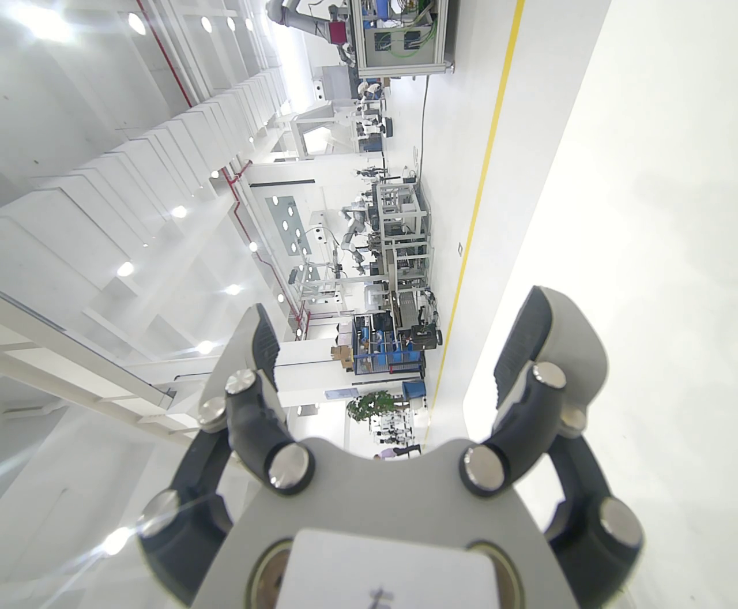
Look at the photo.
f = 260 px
Operator: Point (386, 214) vs point (543, 256): is the first one nearer the camera?
(A) No (B) Yes
Robot: A
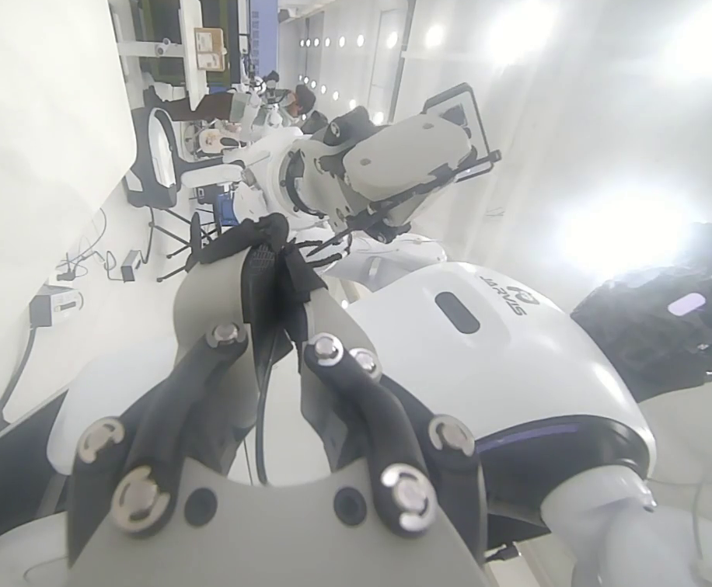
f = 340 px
Operator: Point (96, 372) vs point (195, 56): is the first one nearer the camera?
(A) No (B) Yes
Robot: B
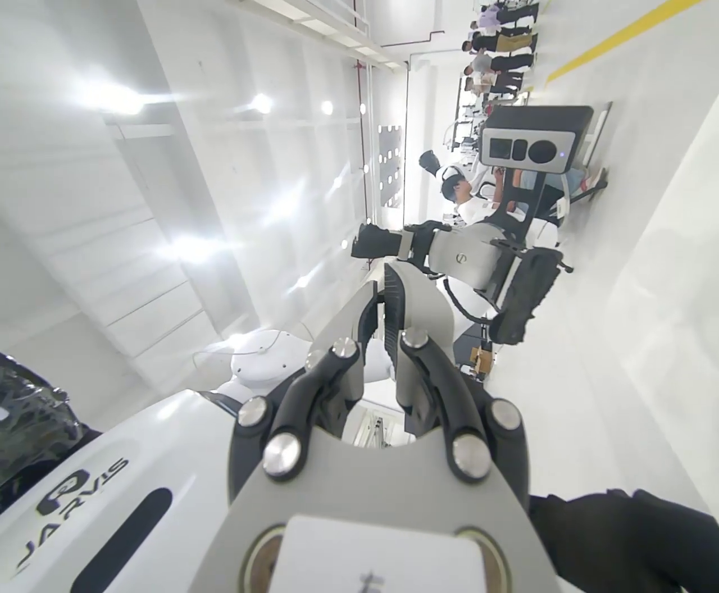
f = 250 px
Operator: Point (649, 439) vs point (487, 17): is the first one nearer the camera?
(A) No (B) Yes
Robot: B
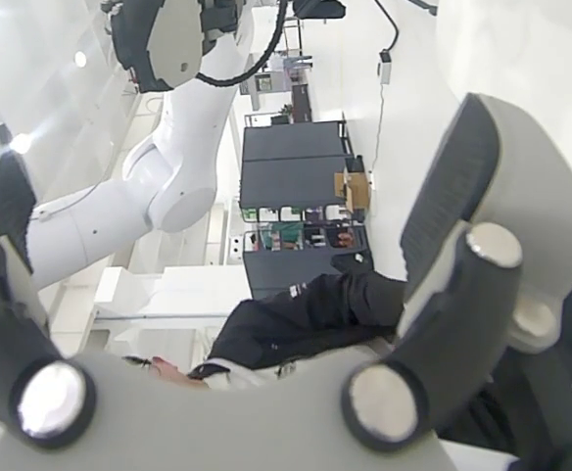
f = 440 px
Operator: Point (394, 205) vs point (25, 118): is the first one nearer the camera?
(A) Yes (B) No
Robot: A
